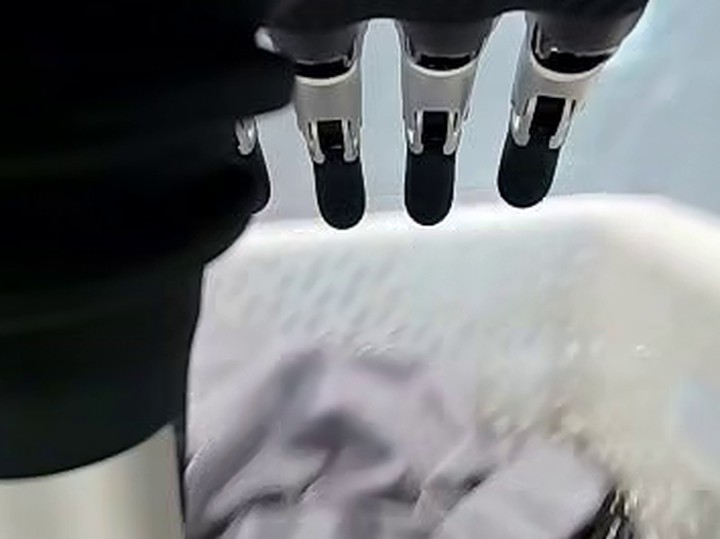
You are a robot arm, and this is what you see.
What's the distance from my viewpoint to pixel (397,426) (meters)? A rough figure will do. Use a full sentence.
Pixel (397,426) has a depth from the camera of 0.26 m.
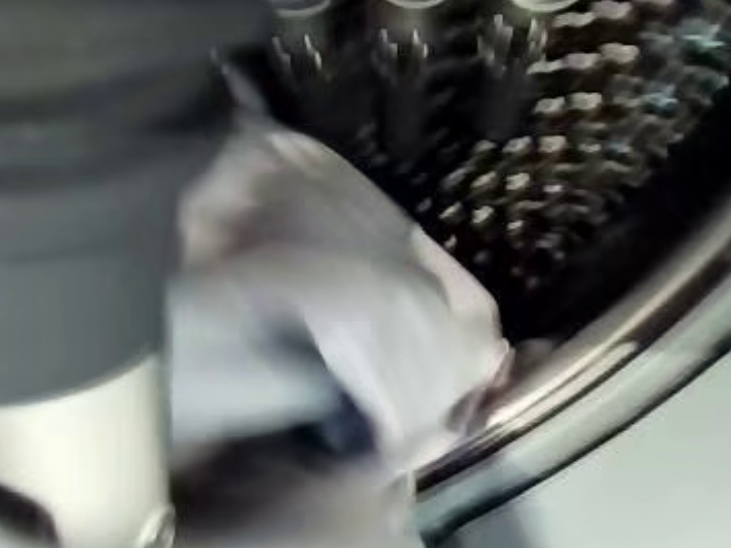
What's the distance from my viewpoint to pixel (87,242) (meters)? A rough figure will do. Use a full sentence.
Pixel (87,242) has a depth from the camera of 0.05 m.
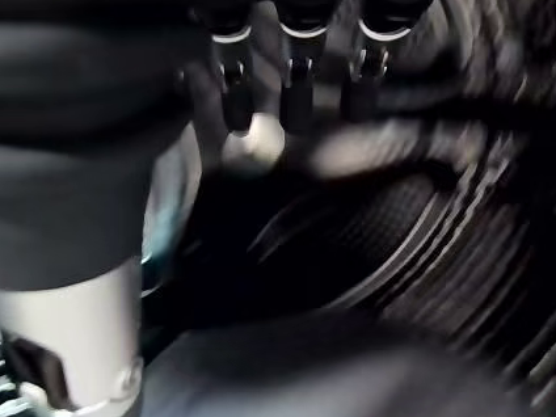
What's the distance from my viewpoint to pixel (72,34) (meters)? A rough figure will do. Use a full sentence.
Pixel (72,34) has a depth from the camera of 0.04 m.
